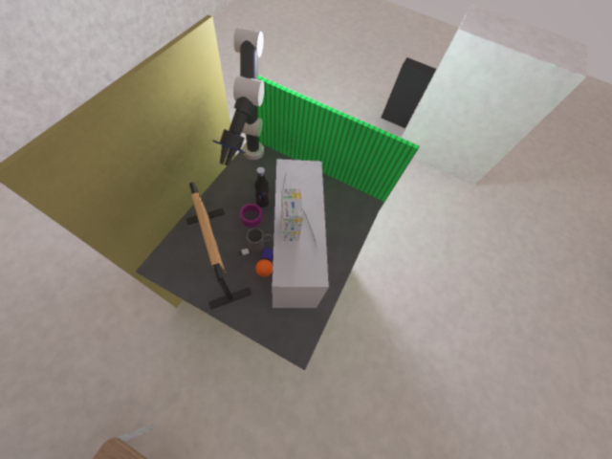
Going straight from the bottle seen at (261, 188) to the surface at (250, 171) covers 0.8 ft.
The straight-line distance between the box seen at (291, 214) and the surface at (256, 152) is 2.4 ft.
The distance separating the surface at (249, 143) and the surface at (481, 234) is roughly 7.0 ft.
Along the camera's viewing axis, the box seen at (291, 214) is 2.6 ft out.
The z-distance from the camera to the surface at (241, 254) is 3.9 ft.
